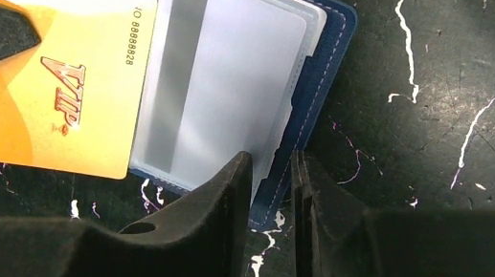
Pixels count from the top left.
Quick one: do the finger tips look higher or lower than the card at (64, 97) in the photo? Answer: Lower.
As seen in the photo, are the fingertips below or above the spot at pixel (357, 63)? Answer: Below.
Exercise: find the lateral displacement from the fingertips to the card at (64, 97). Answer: Left by 3.2 inches.
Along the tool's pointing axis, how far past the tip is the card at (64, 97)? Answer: 0.7 inches.
